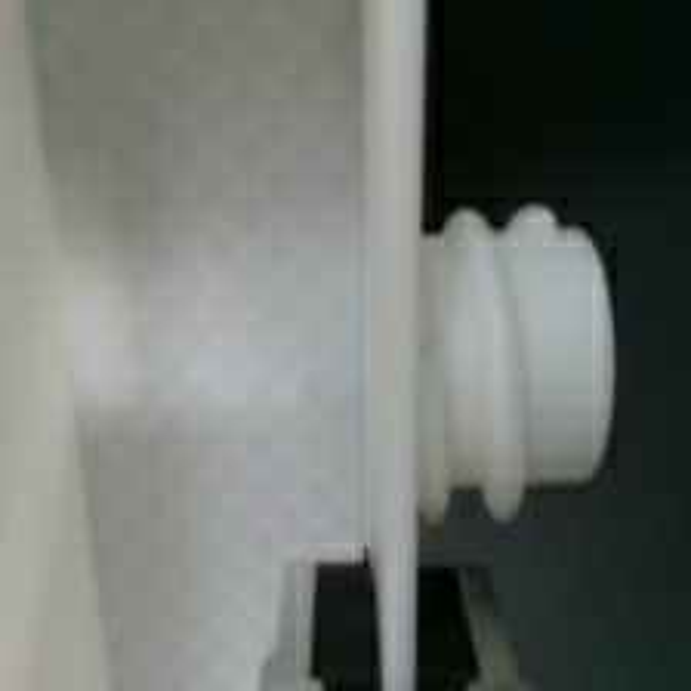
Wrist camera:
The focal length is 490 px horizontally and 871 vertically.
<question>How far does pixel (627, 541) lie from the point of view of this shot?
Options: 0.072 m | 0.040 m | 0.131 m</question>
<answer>0.131 m</answer>
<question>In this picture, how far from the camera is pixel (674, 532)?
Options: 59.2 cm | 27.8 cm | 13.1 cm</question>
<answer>13.1 cm</answer>
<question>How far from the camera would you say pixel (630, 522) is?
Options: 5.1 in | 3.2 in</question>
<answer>5.1 in</answer>
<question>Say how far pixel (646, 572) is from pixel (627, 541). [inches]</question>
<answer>0.3 in</answer>
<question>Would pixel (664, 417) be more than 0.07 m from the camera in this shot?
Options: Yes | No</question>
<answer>Yes</answer>
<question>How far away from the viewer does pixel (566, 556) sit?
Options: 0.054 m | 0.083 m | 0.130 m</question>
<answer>0.130 m</answer>
